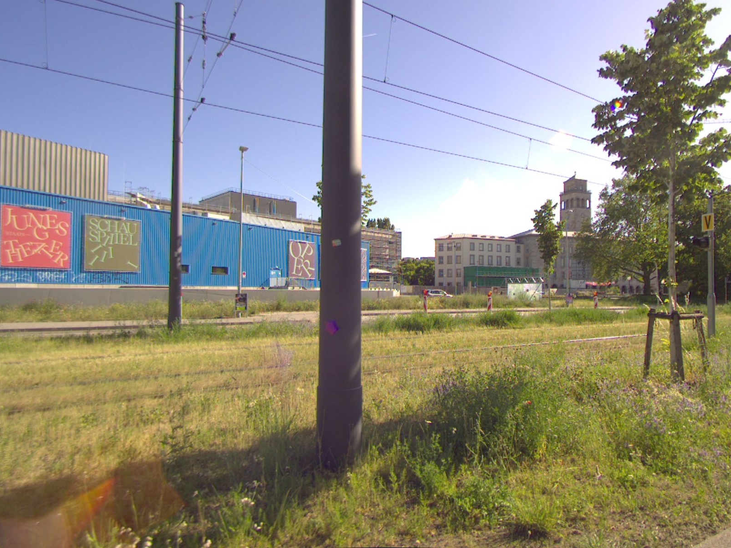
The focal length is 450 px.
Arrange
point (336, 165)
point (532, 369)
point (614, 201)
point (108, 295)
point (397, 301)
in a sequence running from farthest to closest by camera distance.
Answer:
point (614, 201) → point (397, 301) → point (108, 295) → point (532, 369) → point (336, 165)

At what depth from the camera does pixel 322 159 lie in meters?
3.53

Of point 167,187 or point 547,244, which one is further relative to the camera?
point 547,244

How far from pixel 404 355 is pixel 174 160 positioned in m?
9.51

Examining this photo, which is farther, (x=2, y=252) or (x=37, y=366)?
(x=2, y=252)

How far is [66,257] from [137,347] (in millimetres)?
31726

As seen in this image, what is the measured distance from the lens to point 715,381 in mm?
5449

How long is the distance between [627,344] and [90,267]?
39.8 m

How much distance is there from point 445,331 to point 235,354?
753 centimetres

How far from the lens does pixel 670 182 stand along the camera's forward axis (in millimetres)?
6109

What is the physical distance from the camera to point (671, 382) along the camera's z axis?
6.12 meters

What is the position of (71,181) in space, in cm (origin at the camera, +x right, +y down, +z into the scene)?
(-3430, -1038, 5481)

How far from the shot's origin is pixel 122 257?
131 ft

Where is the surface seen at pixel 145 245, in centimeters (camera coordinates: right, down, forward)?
(-1965, -246, 4150)

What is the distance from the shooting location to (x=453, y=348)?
1062cm

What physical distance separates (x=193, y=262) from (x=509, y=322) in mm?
36325

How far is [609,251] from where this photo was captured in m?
74.9

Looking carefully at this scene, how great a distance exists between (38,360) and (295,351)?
186 inches

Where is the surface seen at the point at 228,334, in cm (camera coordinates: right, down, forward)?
(-408, 174, 1373)

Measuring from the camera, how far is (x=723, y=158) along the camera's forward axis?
5.59 m

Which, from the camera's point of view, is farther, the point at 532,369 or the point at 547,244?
the point at 547,244

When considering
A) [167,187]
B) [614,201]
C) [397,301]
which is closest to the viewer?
[167,187]

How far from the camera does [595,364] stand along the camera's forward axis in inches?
272
